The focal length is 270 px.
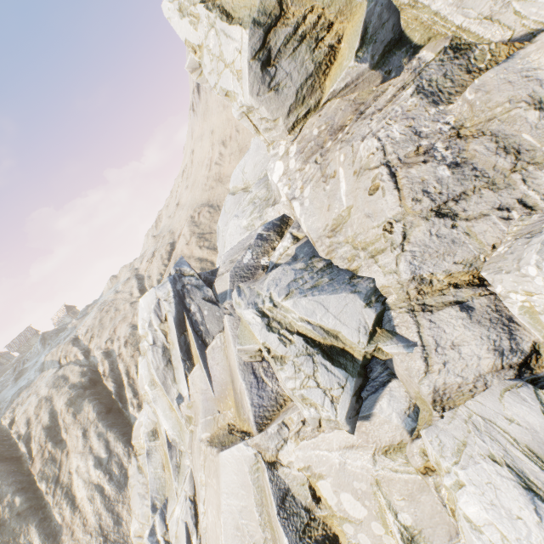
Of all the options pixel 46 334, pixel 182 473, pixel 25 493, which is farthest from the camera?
pixel 46 334

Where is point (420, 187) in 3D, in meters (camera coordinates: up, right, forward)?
(2.61, 4.58, 8.39)

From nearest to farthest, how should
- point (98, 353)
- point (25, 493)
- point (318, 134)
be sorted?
1. point (318, 134)
2. point (25, 493)
3. point (98, 353)

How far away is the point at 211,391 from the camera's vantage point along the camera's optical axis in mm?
12516

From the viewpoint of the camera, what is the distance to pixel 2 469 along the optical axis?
21078mm

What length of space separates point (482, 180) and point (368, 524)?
10.6 metres

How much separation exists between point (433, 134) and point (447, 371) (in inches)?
277

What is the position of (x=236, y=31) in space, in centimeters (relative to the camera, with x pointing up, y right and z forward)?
(913, -134, 1034)

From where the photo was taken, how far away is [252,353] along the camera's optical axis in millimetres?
10930

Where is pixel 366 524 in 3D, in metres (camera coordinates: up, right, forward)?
(-7.55, 2.83, 8.12)

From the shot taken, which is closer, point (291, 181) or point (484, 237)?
point (484, 237)

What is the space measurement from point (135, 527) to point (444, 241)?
20.4m

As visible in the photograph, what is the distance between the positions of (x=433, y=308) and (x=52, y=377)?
35897mm

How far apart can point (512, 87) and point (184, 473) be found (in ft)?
63.6

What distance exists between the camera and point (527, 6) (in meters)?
7.30

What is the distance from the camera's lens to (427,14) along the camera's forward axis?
28.1ft

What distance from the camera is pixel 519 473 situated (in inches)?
236

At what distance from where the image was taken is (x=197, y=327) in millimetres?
13586

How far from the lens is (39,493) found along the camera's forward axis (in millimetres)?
19000

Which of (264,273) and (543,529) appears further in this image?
(264,273)

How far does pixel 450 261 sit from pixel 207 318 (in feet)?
33.6

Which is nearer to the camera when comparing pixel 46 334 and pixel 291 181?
pixel 291 181

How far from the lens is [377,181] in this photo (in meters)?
9.09
